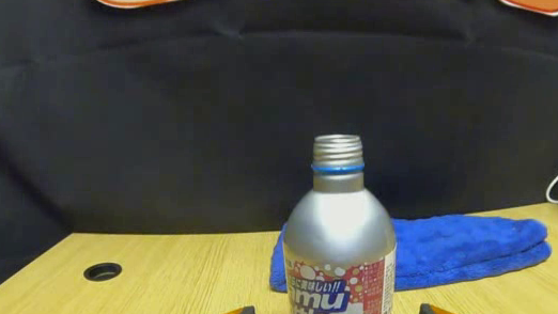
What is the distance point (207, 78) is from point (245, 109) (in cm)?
7.1

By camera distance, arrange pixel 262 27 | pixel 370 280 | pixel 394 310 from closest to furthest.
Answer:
1. pixel 370 280
2. pixel 394 310
3. pixel 262 27

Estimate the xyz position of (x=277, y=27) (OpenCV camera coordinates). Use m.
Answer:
(-0.007, -0.197, 0.429)

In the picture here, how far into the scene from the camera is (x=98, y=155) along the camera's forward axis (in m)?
0.471

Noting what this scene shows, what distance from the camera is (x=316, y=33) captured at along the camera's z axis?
0.431 metres

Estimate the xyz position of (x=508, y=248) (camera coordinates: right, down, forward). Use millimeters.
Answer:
(269, 123, 326)

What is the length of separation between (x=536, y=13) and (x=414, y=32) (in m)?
0.228

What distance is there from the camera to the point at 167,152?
47.6cm

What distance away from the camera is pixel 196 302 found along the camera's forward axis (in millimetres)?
333

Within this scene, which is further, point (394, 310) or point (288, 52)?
point (288, 52)

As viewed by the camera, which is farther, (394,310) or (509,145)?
(509,145)

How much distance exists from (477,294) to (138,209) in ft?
1.582

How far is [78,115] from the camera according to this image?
0.452 m

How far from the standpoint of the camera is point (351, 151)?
167 mm

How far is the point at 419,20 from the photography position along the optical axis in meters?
0.416

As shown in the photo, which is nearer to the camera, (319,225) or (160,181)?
(319,225)

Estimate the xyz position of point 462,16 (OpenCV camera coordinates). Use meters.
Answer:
(0.257, -0.239, 0.407)

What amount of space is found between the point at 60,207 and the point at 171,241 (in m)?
0.214

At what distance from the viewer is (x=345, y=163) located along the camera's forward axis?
0.165 m

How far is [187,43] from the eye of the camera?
43.3 cm

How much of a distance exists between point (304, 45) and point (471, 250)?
36.5 cm

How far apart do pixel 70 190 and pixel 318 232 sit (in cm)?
49.0

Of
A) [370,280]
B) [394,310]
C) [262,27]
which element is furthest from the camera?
[262,27]
